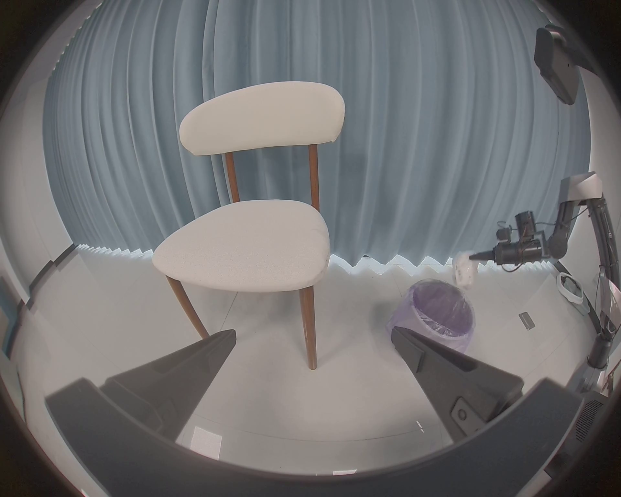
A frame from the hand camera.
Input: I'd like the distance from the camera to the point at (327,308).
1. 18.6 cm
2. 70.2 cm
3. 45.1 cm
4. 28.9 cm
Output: 2
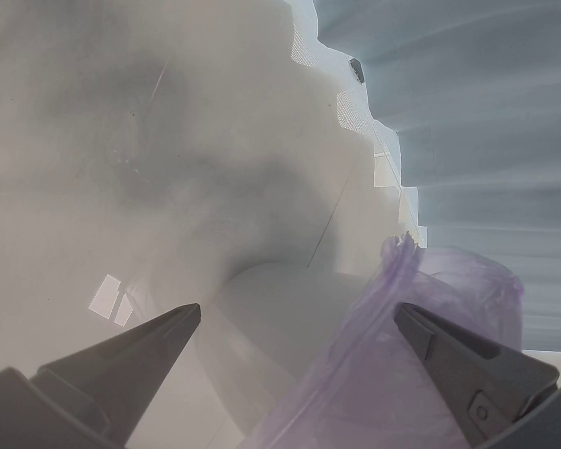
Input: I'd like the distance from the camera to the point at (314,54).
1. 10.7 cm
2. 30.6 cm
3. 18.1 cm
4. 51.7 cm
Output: 2
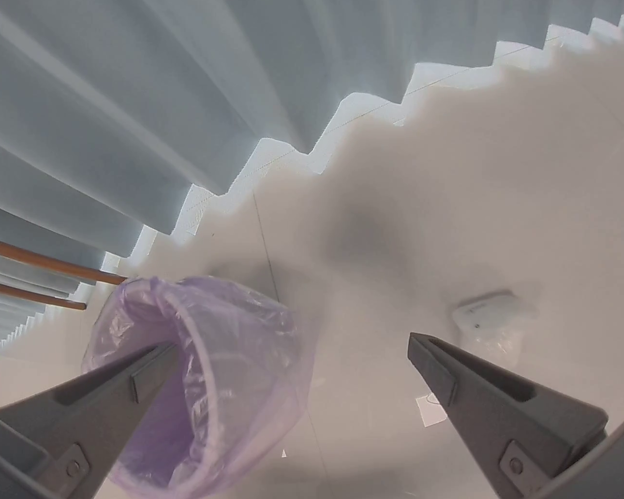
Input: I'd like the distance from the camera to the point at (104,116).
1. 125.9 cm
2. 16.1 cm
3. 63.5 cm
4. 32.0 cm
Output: 4
